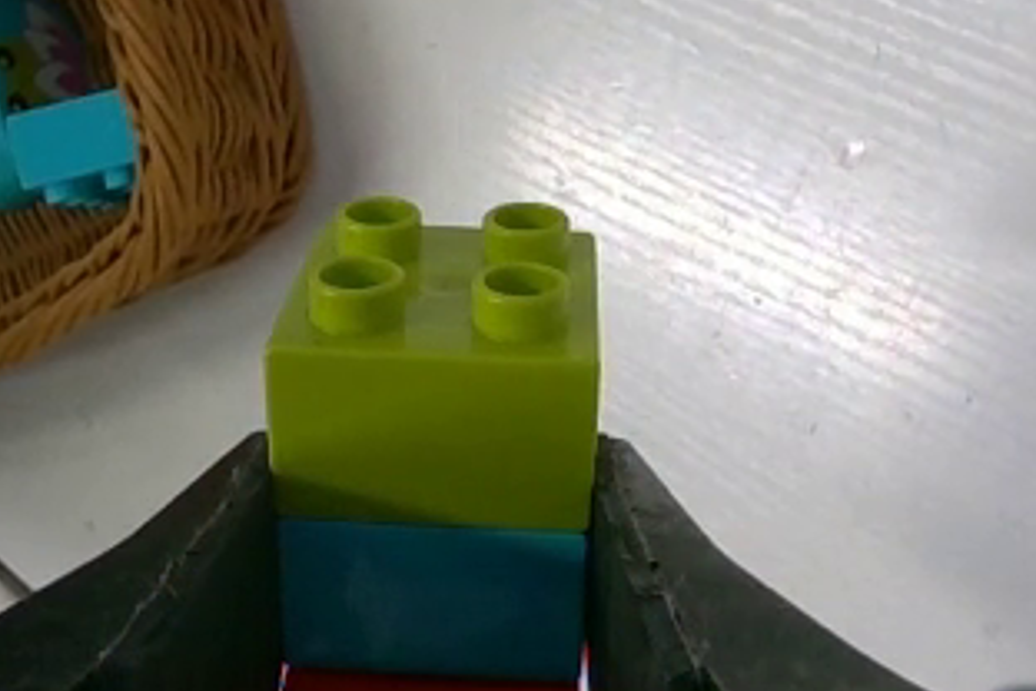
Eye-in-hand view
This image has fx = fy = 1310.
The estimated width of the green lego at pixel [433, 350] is 1.2 inches.
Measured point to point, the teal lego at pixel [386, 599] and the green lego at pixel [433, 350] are 1.0 inches apart.
